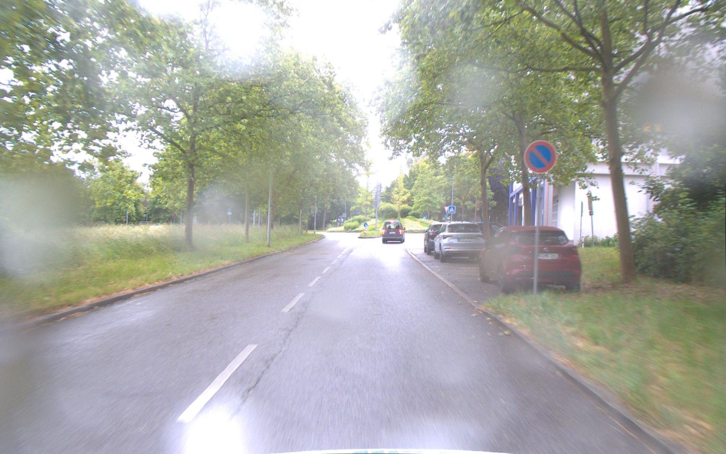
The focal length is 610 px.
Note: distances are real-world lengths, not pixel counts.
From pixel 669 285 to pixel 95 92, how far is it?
1470cm

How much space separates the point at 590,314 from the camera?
885 cm

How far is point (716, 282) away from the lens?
50.6 feet

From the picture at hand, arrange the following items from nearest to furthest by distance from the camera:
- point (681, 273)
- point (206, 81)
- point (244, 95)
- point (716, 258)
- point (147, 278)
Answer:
point (147, 278) < point (716, 258) < point (681, 273) < point (206, 81) < point (244, 95)

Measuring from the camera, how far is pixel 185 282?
642 inches

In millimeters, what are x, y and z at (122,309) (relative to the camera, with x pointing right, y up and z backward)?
(-4423, -1468, -10969)

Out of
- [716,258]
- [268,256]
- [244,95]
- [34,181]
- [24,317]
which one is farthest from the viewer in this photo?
[268,256]

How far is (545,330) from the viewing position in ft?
25.4

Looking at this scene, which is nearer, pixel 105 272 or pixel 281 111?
pixel 105 272

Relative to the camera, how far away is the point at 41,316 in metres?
9.31

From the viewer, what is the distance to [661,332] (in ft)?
22.9

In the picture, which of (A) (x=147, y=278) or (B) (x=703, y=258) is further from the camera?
(B) (x=703, y=258)

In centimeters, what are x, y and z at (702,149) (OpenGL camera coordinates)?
(905, 190, -1656)

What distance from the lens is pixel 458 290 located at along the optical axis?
549 inches

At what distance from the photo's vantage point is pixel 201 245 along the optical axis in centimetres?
2847

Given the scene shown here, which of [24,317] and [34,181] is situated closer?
[24,317]

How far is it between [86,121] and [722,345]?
13.6 m

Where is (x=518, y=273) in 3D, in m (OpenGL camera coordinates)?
(3.22, -1.04, -13.15)

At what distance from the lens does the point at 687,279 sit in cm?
1656

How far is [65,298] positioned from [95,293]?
1.08m

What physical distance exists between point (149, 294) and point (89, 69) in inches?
216

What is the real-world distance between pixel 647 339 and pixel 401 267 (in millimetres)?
14496

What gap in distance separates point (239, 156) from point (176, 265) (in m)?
11.2
